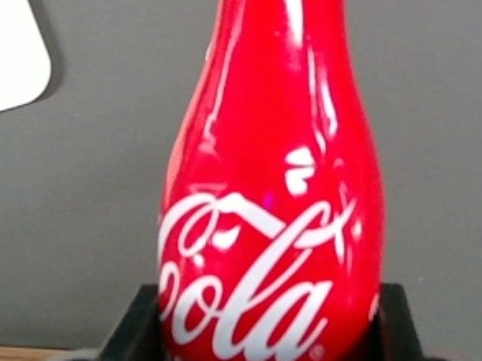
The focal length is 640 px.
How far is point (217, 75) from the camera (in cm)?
13.3
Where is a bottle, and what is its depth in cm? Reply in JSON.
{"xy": [270, 225], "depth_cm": 12.3}
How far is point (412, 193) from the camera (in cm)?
58.9
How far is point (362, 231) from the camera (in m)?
0.13
